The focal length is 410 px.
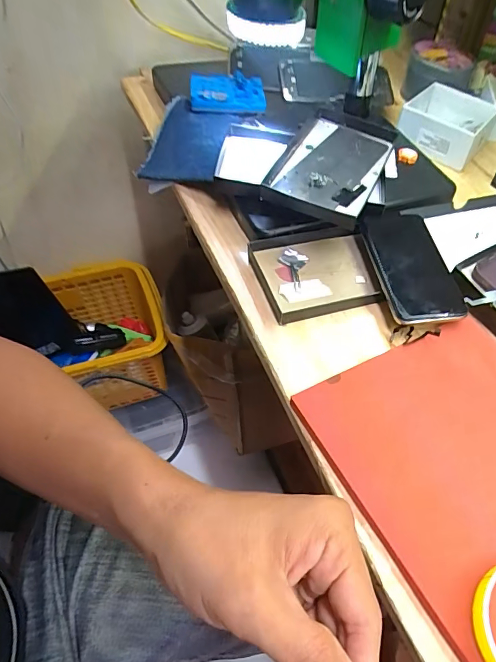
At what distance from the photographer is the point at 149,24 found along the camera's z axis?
24.22 inches

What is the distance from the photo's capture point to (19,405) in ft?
0.835

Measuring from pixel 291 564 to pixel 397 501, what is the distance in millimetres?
137

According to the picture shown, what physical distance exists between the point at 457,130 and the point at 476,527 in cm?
46.2

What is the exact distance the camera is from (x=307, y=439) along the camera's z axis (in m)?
0.301

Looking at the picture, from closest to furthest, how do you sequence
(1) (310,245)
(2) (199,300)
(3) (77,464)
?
(3) (77,464) → (1) (310,245) → (2) (199,300)

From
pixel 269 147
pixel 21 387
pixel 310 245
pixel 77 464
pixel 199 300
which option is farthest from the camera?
pixel 199 300

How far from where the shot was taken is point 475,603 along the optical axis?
0.208 m

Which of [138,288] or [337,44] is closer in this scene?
[337,44]

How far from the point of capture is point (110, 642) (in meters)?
0.334

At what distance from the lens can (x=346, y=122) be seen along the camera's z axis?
491mm

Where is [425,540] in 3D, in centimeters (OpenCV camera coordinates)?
(11.9, 14.1, 24.0)

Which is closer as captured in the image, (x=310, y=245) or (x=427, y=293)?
(x=427, y=293)

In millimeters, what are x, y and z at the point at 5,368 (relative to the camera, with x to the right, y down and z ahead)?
(-149, 28, 286)

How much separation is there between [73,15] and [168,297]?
47.3 cm

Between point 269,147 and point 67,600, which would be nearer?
point 67,600

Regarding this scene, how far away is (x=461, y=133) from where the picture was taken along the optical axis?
502 millimetres

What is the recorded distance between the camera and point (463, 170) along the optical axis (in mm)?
519

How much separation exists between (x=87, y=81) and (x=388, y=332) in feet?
1.942

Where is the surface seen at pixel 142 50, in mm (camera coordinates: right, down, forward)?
(-130, -366, 658)

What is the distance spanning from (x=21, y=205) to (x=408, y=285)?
2.176 feet

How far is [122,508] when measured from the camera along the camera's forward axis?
19.1 centimetres

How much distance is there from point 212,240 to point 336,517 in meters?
0.334
